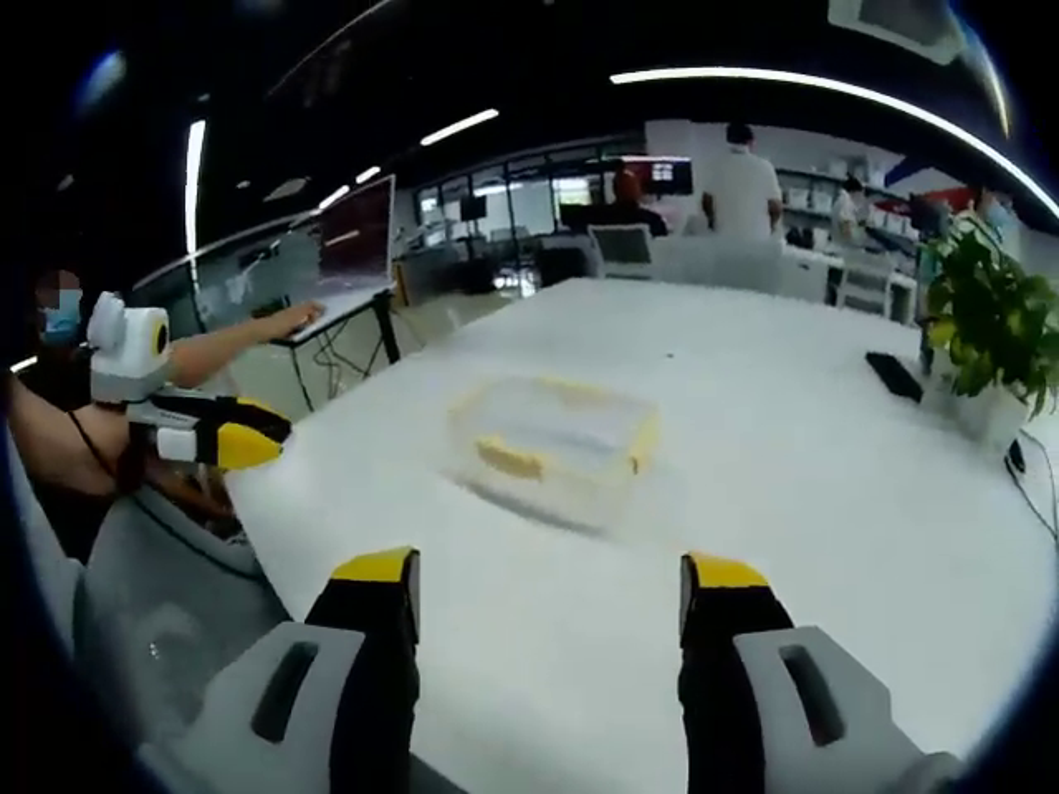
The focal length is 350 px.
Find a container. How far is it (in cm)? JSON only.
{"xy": [520, 463], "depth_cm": 26.2}
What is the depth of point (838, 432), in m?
0.320
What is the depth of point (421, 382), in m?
0.572
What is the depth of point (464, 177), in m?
4.628
